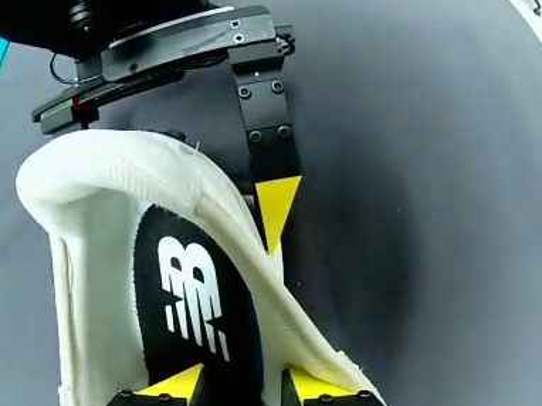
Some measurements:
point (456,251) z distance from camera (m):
0.162
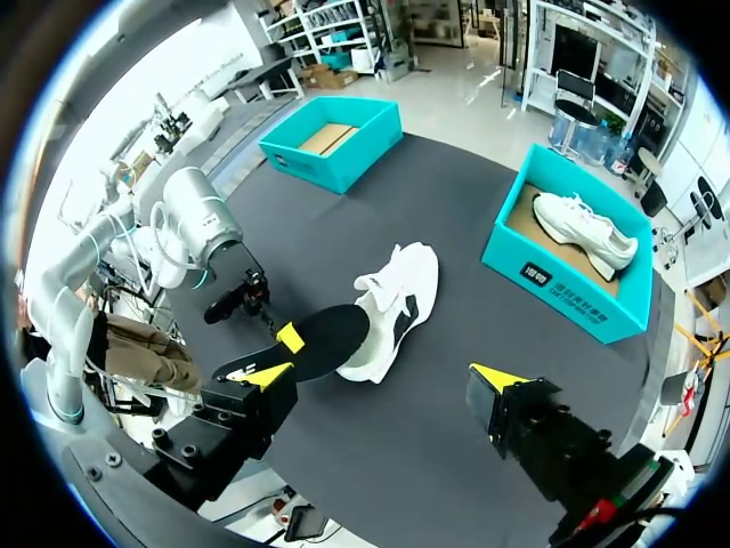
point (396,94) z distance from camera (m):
2.221
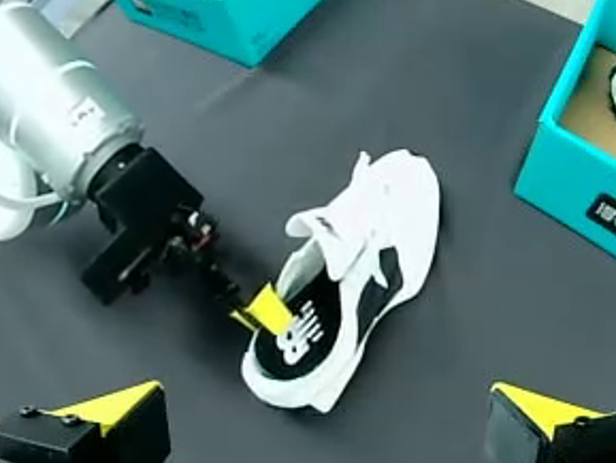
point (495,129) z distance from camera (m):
0.501
